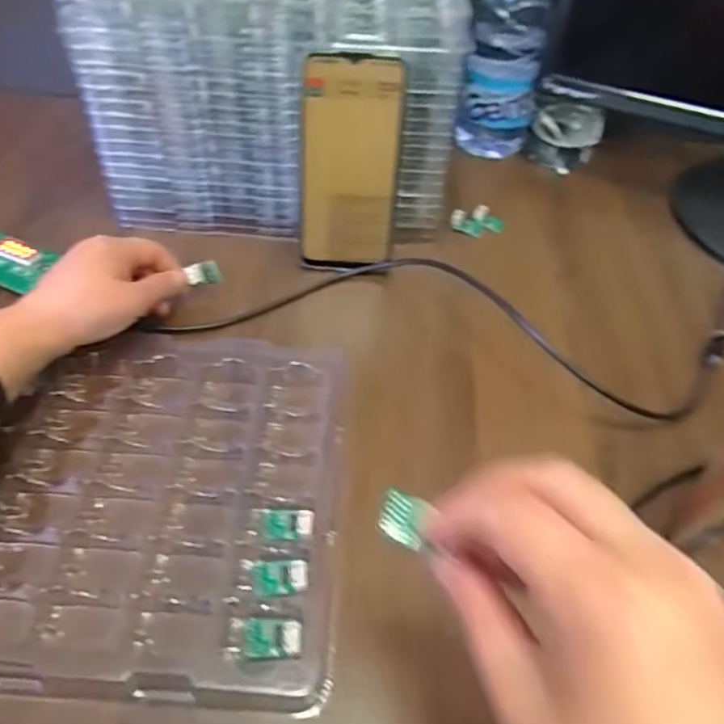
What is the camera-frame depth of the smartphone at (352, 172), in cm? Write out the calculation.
Edge pixels: (353, 53), (349, 267)
Physical size parallel to the image plane ~ 16.1 cm
Size in pixels = sqrt((353 - 349)**2 + (267 - 53)**2) = 214 px
Focal length ~ 600 px
Distance from the camera = focal length * physical size / size in pixels = 600 * 16.1 / 214 = 45.1 cm
